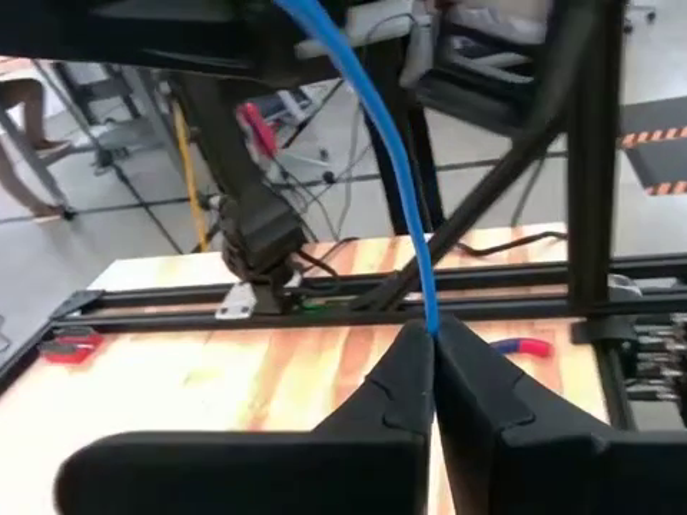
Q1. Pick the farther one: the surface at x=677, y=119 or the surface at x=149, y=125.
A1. The surface at x=149, y=125

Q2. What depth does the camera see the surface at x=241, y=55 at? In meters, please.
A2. Approximately 0.11 m

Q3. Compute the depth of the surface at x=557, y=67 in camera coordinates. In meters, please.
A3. Approximately 0.10 m

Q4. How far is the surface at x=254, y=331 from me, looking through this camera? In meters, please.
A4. Approximately 0.59 m

